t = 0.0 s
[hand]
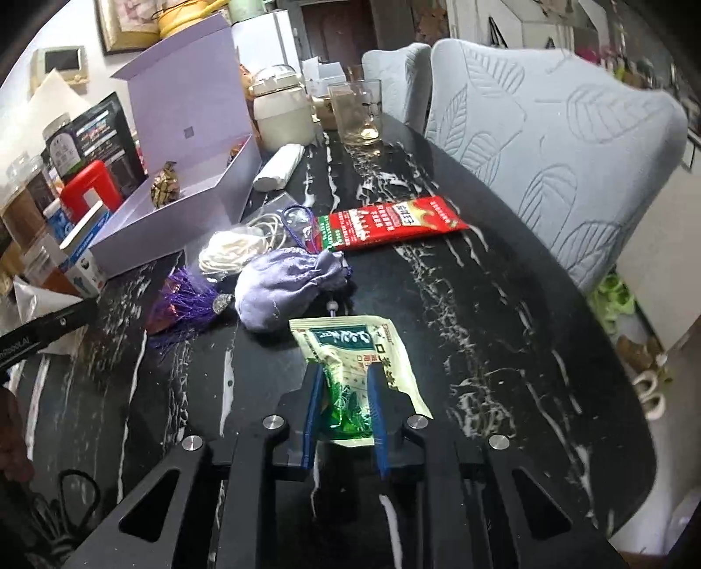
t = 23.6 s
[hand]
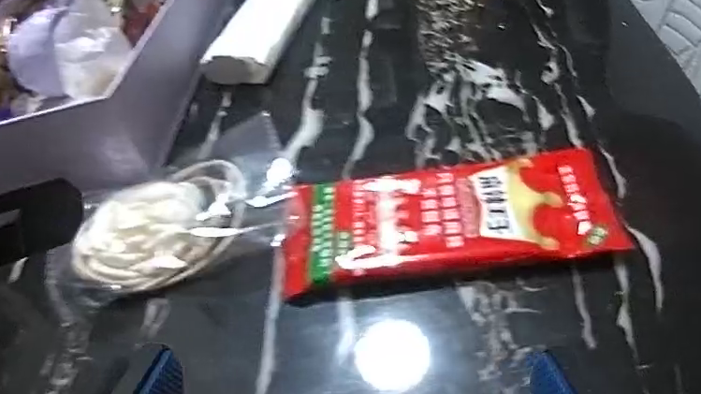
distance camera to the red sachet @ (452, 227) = 8.6 inches.
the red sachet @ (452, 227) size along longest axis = 5.3 inches.
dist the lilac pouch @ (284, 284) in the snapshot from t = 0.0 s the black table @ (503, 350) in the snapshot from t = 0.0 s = 5.4 inches.
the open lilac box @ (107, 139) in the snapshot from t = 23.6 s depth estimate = 10.5 inches.
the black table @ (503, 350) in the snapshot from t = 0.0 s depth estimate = 5.5 inches.
